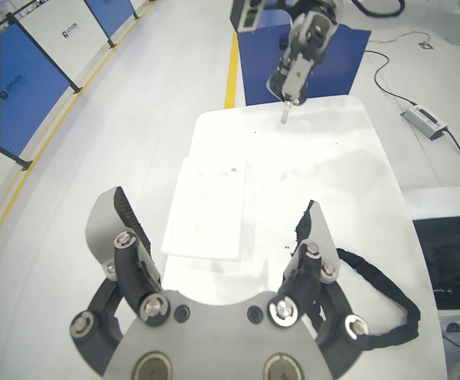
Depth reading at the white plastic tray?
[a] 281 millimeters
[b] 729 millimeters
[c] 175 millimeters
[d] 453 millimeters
d
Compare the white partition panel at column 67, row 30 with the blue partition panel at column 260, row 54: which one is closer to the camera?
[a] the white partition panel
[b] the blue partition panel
b
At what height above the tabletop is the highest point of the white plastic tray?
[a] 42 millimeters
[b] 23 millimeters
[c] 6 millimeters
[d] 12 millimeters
a
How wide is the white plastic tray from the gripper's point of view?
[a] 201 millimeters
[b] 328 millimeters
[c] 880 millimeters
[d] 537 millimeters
a
